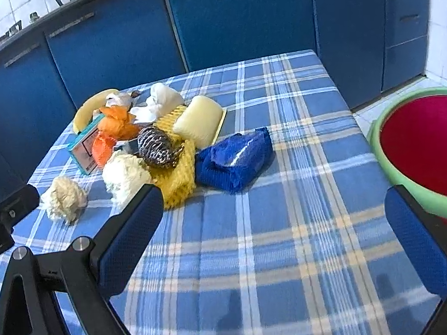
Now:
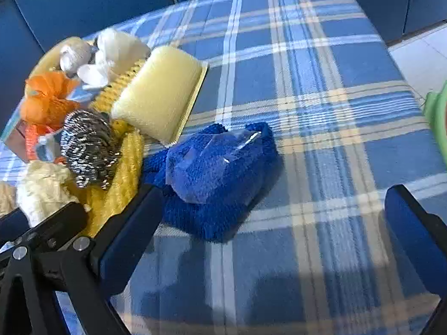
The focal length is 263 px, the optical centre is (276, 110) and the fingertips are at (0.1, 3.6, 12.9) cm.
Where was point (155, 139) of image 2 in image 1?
[199, 145]
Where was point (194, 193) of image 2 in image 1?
[229, 162]
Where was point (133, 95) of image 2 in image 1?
[186, 119]
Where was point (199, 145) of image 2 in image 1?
[230, 141]
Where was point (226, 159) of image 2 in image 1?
[245, 146]
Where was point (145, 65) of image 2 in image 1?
[190, 105]
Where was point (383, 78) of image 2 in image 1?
[335, 110]
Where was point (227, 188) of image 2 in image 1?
[246, 162]
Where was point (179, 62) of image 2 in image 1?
[211, 105]
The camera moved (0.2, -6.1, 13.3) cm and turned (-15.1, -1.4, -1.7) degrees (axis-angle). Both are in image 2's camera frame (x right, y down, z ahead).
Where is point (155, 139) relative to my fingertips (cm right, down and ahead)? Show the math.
Same point in image 1: (199, 145)
Lens distortion: noticeable, but triangulation still works here
Corrected for the turn = (199, 145) rotated by (15.1, 1.4, 1.7) degrees = (206, 73)
Disparity in y = 73 − 139 = -66 px
Pixels from centre = 73 − 110 = -37 px
Depth = (focal length × move down − pixels from centre × move ahead) ÷ disparity = (263 × (-6.1) − (-37) × 13.3) ÷ (-66) = (-1604.3 − (-492.1)) ÷ (-66) = -1112.2 ÷ (-66) = 16.9 cm
Right of the camera ≈ -8.4 cm
Down from the camera ≈ 2.0 cm
From the fingertips = (right, down, depth) − fingertips = (-8.4, 2.0, 16.9) − (0.1, 3.6, 12.9) = (-8.5, -1.6, 4.0) cm
Between the fingers? no
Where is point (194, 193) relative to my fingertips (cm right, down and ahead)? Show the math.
Same point in image 1: (229, 162)
Lens distortion: small
Corrected for the turn = (229, 162) rotated by (15.1, 1.4, 1.7) degrees = (236, 91)
Disparity in y = 91 − 193 = -102 px
Pixels from centre = 91 − 110 = -19 px
Depth = (focal length × move down − pixels from centre × move ahead) ÷ disparity = (263 × (-6.1) − (-19) × 13.3) ÷ (-102) = (-1604.3 − (-252.7)) ÷ (-102) = -1351.6 ÷ (-102) = 13.3 cm
Right of the camera ≈ -4.4 cm
Down from the camera ≈ 4.5 cm
From the fingertips = (right, down, depth) − fingertips = (-4.4, 4.5, 13.3) − (0.1, 3.6, 12.9) = (-4.5, 0.9, 0.4) cm
Between the fingers? maybe
